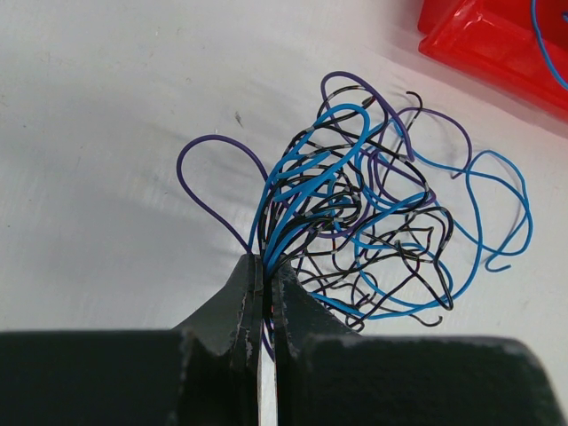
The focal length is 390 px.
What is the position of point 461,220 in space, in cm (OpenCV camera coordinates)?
(11.3, 0.5, 24.6)

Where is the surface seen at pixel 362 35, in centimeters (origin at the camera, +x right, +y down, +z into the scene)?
(4.3, -9.9, 21.5)

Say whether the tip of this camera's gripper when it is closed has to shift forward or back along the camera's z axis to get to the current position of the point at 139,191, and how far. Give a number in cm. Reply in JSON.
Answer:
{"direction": "forward", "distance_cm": 3.3}

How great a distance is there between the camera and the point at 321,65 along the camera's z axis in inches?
8.20

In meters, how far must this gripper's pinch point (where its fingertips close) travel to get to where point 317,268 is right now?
0.069

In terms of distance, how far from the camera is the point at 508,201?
25.7cm

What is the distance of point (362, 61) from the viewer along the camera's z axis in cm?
21.6

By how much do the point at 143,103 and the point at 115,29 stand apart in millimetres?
35

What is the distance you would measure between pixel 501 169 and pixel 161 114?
21.6 centimetres

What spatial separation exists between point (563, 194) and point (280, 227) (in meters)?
0.242

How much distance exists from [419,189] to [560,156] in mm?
121

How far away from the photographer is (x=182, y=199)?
0.188 metres

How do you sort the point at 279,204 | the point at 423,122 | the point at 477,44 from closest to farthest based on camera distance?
the point at 279,204, the point at 477,44, the point at 423,122

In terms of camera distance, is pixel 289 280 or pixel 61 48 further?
pixel 61 48

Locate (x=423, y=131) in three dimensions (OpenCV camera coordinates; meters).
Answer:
(0.083, -0.049, 0.232)

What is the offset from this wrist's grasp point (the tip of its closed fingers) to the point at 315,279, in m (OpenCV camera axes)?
(0.025, 0.017, 0.064)

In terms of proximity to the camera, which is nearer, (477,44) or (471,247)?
(477,44)

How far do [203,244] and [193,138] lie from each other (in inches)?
2.10

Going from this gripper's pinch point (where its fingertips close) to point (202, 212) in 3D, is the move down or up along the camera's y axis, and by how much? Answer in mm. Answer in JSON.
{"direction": "up", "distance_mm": 20}

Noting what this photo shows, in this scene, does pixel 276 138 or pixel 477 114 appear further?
pixel 477 114

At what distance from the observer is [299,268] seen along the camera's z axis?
208 millimetres

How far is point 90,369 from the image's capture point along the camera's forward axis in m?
0.030

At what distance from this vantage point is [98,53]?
0.173 m

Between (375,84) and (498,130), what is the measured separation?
0.095 metres

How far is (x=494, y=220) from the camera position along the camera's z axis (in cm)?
25.4

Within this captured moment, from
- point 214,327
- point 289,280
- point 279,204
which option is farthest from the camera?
point 279,204

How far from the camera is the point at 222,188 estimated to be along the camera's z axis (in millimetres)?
194
